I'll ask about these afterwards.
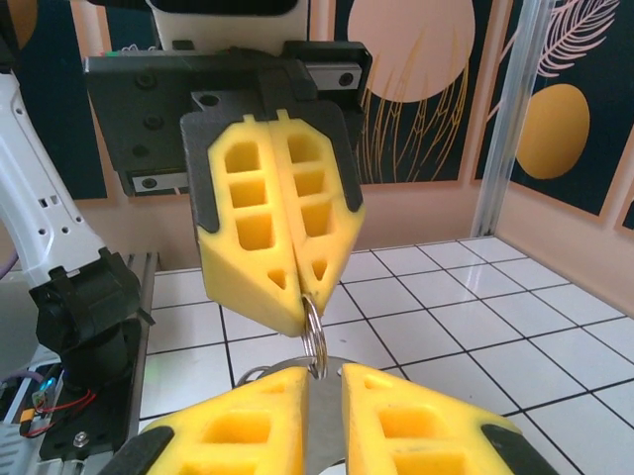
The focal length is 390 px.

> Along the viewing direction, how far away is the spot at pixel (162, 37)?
approximately 13.8 cm
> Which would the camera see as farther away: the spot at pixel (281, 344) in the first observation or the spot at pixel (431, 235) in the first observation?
the spot at pixel (431, 235) in the first observation
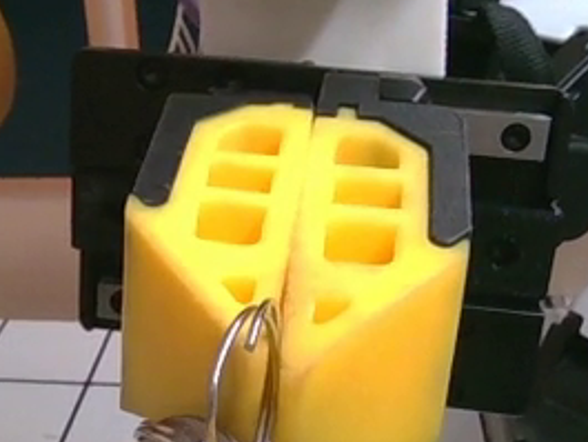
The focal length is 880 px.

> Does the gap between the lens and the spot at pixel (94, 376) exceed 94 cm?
no
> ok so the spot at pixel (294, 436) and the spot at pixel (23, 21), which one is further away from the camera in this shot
the spot at pixel (23, 21)
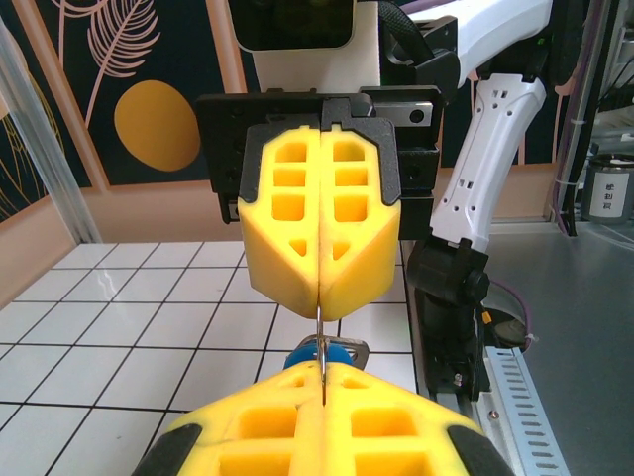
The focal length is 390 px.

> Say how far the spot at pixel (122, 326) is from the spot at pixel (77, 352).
approximately 6.8 cm
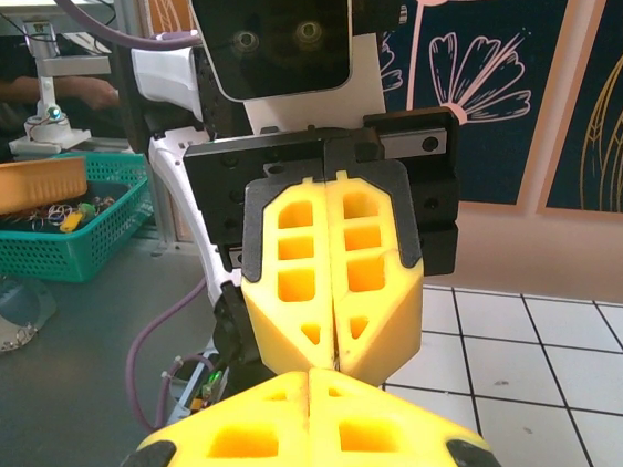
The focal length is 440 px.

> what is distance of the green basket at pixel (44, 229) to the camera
approximately 63.3 cm
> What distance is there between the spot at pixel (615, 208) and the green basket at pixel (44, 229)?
approximately 84.8 cm
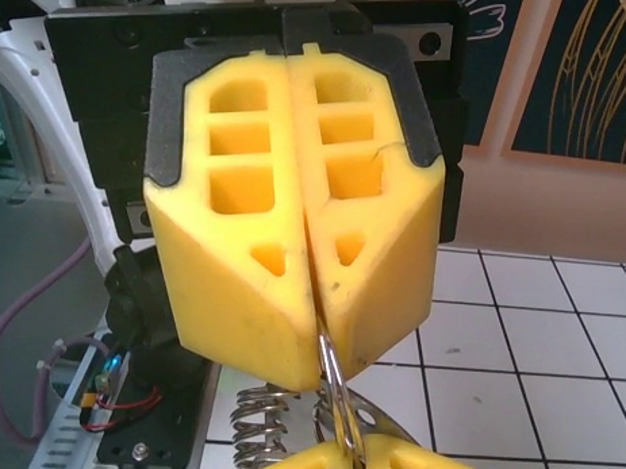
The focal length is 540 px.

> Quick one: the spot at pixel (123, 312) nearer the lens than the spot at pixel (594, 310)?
yes
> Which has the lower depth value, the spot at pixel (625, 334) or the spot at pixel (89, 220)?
the spot at pixel (89, 220)
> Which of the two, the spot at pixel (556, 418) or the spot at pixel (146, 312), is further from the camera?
the spot at pixel (556, 418)
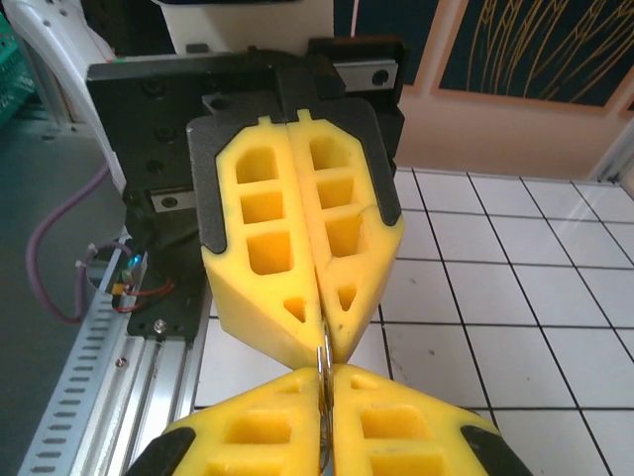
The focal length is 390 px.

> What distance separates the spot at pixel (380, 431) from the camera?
approximately 7.2 cm
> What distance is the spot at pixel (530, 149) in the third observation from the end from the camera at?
approximately 63.7 cm
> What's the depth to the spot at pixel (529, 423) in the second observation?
approximately 46.6 cm
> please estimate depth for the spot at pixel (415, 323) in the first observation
approximately 56.3 cm
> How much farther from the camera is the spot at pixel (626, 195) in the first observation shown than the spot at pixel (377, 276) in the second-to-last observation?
55.2 cm
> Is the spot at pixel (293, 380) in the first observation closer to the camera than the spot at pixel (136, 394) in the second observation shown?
yes
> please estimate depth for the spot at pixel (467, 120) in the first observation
approximately 81.0 cm
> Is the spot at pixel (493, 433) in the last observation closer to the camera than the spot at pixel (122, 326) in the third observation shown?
yes
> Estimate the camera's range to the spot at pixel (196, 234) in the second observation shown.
approximately 12.7 cm
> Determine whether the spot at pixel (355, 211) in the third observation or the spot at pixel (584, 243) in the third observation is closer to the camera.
the spot at pixel (355, 211) in the third observation
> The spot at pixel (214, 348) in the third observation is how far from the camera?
approximately 55.3 cm
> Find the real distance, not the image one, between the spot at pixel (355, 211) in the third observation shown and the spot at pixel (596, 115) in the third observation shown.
approximately 76.1 cm
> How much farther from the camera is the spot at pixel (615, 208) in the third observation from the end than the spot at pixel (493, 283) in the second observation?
47.1 cm
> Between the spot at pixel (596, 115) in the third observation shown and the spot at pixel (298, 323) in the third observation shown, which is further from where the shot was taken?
the spot at pixel (596, 115) in the third observation shown
